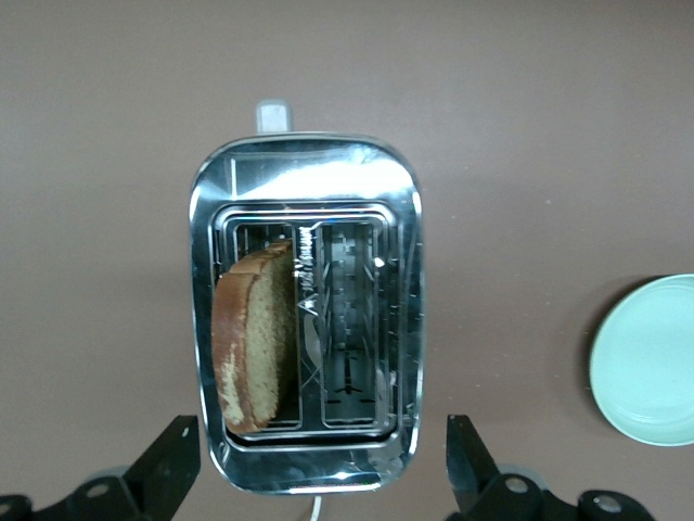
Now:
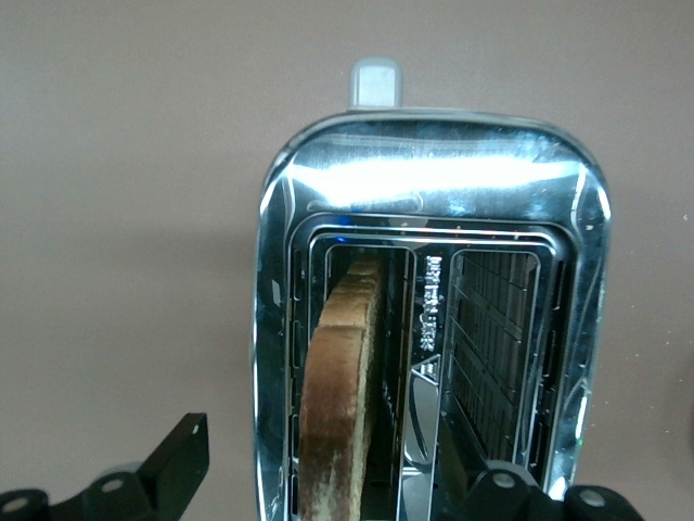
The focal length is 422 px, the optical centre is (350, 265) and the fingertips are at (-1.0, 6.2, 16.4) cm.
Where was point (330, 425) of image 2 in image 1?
[228, 326]
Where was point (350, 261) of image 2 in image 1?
[265, 241]
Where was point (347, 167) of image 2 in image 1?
[243, 173]
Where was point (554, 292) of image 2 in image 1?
[388, 246]
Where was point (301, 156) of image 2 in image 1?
[214, 168]
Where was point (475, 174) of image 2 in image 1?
[325, 172]
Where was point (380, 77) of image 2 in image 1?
[274, 112]
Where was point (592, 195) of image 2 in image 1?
[403, 181]
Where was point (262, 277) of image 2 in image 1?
[195, 248]
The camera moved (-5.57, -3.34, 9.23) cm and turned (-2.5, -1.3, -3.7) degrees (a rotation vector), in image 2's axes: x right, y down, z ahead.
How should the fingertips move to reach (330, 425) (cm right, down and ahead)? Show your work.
In image 1: (228, 326)
Lens distortion: small
Corrected for the turn = (228, 326) rotated by (2.5, 1.3, 3.7) degrees = (236, 299)
Shift in y = 299 − 425 = -126 px
Pixels from centre = 299 − 265 = 34 px
Depth = (focal length × move down − pixels from centre × move ahead) ÷ shift = (422 × (-3.34) − 34 × 9.23) ÷ (-126) = (-1409.48 − 313.82) ÷ (-126) = -1723.3 ÷ (-126) = 13.7 cm
Right of the camera = (x − centre x) × depth ÷ focal length = (330 − 350) × 13.7 ÷ 422 = -0.6 cm
Down from the camera = (y − centre y) × depth ÷ focal length = (425 − 265) × 13.7 ÷ 422 = 5.2 cm
From the fingertips = (right, down, depth) − fingertips = (-0.6, 5.2, 13.7) − (-1.0, 6.2, 16.4) = (0.4, -1.0, -2.7) cm
Between the fingers? maybe
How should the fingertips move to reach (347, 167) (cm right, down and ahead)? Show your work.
In image 1: (243, 173)
Lens distortion: small
Corrected for the turn = (243, 173) rotated by (2.5, 1.3, 3.7) degrees = (259, 148)
Shift in x = 259 − 347 = -88 px
Pixels from centre = 259 − 350 = -91 px
Depth = (focal length × move right − pixels from centre × move ahead) ÷ shift = (422 × (-5.57) − (-91) × 9.23) ÷ (-88) = (-2350.54 − (-839.93)) ÷ (-88) = -1510.61 ÷ (-88) = 17.2 cm
Right of the camera = (x − centre x) × depth ÷ focal length = (347 − 350) × 17.2 ÷ 422 = -0.1 cm
Down from the camera = (y − centre y) × depth ÷ focal length = (167 − 265) × 17.2 ÷ 422 = -4.0 cm
From the fingertips = (right, down, depth) − fingertips = (-0.1, -4.0, 17.2) − (-1.0, 6.2, 16.4) = (0.9, -10.2, 0.8) cm
Between the fingers? no
